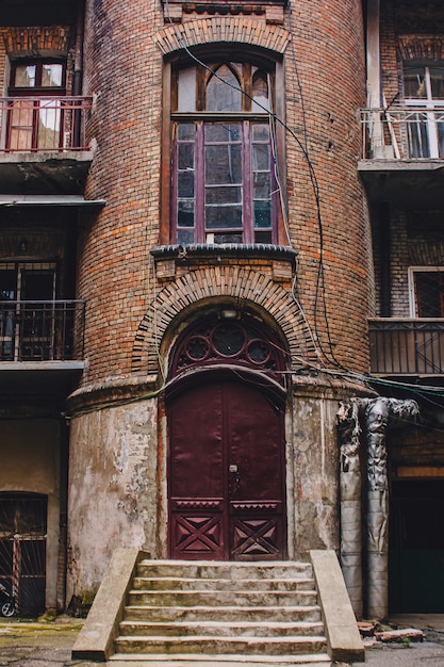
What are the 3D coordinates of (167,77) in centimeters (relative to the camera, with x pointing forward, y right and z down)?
(1230, -88, -415)

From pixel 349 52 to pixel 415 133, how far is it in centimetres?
220

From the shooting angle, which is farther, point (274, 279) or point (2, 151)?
point (2, 151)

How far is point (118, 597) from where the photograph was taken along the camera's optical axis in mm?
8781

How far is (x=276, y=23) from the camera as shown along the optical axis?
12.4 m

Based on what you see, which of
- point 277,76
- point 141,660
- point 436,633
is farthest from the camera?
point 277,76

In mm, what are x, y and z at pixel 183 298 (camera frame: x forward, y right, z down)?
(11211, -566, -511)

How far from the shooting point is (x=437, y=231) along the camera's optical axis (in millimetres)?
13938

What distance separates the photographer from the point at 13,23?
47.2ft

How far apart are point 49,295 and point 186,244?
332 cm

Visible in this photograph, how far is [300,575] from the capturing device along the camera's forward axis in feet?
31.8

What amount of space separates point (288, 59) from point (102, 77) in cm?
310

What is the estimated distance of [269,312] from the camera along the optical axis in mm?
11180

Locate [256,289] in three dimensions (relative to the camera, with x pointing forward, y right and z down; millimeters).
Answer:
(11203, 503, -652)

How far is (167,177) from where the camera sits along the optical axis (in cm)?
1196

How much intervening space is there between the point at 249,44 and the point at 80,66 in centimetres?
345

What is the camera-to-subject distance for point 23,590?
12.4 metres

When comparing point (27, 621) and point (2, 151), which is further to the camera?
point (2, 151)

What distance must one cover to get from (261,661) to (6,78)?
36.9 ft

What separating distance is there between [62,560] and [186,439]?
3252 millimetres

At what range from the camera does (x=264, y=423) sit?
11141 millimetres

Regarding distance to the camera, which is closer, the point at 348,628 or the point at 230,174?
the point at 348,628

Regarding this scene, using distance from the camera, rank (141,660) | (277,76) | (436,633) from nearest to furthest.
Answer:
(141,660)
(436,633)
(277,76)
